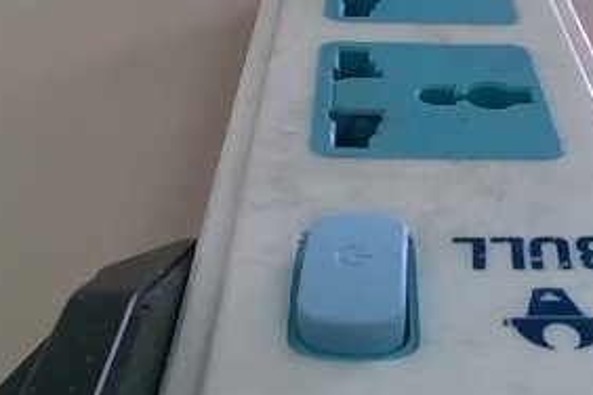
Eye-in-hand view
Edge to edge, the switch spans 1.1 cm.
